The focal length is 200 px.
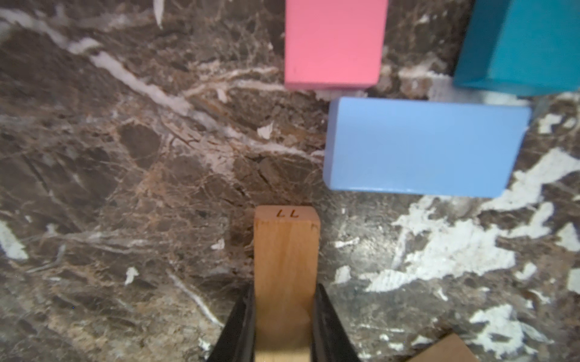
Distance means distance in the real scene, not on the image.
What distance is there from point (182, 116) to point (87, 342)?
12.9 centimetres

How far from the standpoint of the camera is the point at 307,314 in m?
0.08

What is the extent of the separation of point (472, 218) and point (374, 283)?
50 mm

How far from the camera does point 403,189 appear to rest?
7.0 centimetres

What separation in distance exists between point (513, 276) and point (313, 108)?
0.393ft

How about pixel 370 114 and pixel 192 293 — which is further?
pixel 192 293

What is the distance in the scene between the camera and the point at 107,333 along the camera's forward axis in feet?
0.35

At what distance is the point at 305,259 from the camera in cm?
7.8

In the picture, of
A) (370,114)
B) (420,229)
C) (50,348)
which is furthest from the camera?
(50,348)

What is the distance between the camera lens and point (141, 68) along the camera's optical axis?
0.07 metres

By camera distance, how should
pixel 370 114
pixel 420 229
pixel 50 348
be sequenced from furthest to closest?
pixel 50 348, pixel 420 229, pixel 370 114

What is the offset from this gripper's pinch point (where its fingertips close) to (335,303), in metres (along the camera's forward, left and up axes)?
(0.005, -0.026, -0.007)

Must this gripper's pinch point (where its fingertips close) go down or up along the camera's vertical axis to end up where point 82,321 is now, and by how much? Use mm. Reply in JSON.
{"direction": "down", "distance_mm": 19}

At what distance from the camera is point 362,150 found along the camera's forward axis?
67 millimetres

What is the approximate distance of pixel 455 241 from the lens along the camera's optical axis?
0.298 ft

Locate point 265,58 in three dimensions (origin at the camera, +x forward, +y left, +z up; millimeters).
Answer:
(74, 7, 42)

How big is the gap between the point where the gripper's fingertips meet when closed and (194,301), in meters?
0.04

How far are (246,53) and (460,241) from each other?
0.385 feet

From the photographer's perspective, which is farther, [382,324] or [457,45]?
[382,324]

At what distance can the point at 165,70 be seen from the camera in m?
0.07

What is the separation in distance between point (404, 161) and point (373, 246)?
0.138 feet

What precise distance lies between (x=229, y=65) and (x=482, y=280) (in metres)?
0.14

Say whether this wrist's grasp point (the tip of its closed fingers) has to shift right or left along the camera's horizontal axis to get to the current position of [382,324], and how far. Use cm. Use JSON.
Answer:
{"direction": "right", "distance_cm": 5.1}

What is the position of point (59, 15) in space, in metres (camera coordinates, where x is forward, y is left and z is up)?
(0.071, 0.079, 0.055)

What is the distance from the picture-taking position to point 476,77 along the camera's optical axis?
0.07m

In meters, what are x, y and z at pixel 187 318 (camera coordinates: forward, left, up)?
(0.104, 0.049, -0.066)
